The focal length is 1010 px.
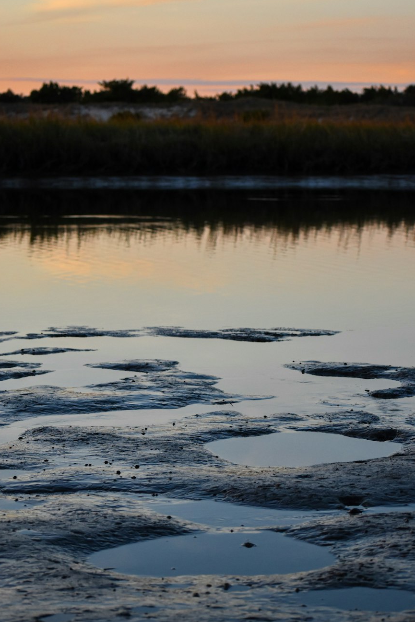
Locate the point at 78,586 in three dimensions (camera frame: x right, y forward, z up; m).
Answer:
(-0.43, 3.37, -0.92)

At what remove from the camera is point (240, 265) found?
38.7 feet

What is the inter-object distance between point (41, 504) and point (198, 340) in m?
3.63

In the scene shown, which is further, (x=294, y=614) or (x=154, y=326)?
(x=154, y=326)

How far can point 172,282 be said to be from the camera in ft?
34.5

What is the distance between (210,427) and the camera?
534 centimetres

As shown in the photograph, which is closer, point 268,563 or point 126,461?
point 268,563

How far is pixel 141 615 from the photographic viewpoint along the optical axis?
3.14 meters

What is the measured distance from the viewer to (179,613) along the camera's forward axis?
10.3ft

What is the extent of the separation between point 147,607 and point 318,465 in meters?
1.69

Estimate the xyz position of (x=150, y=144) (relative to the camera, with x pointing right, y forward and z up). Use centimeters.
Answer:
(-146, 2621, 431)

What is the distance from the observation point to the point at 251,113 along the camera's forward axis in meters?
36.3

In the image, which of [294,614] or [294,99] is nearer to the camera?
[294,614]

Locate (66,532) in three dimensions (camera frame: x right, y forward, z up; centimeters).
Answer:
(-54, 384, -84)

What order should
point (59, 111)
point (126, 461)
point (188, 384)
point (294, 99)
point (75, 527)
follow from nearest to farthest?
point (75, 527) < point (126, 461) < point (188, 384) < point (59, 111) < point (294, 99)

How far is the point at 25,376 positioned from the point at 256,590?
3.43 m

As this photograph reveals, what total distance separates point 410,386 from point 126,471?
2.36 metres

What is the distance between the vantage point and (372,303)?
30.7ft

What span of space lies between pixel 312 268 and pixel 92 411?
640cm

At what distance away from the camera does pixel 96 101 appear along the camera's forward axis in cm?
5531

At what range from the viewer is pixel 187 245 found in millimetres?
13690

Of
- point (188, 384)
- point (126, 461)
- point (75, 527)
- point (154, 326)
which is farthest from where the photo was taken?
point (154, 326)

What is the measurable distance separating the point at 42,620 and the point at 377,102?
5774 centimetres
